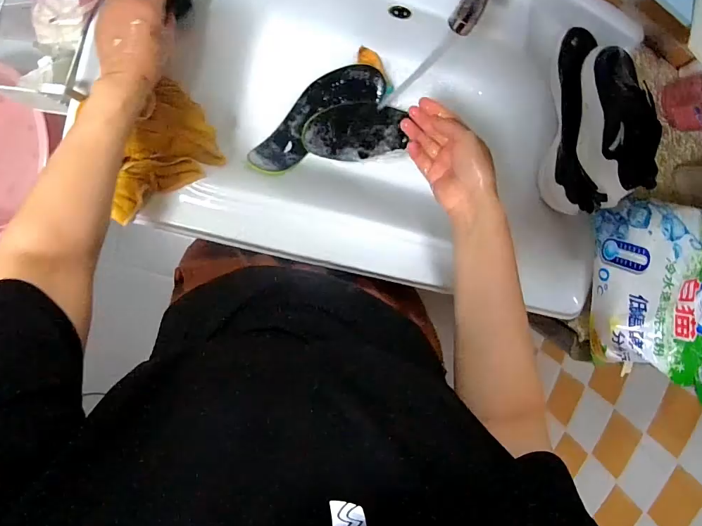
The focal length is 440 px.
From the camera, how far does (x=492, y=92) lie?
61.6 centimetres

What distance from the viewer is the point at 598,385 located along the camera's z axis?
3.842ft

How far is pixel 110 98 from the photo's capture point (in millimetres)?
343

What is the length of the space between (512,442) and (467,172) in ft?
0.86

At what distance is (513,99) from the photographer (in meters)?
0.60

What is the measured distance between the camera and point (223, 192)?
540mm

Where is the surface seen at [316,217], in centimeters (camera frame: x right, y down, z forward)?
(-4.5, -6.0, 57.2)

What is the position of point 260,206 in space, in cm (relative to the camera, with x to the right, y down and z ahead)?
(-11.7, -7.3, 55.2)

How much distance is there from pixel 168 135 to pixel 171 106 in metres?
0.04

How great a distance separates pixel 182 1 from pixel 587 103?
0.56 meters

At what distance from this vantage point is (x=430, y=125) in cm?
49.9

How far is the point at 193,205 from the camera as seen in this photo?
516mm

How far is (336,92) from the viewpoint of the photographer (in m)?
0.63

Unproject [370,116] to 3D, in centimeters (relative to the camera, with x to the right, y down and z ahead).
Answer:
(3.6, -22.4, 64.7)

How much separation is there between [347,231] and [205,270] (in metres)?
0.19

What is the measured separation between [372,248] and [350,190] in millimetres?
97

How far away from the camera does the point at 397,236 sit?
600 millimetres
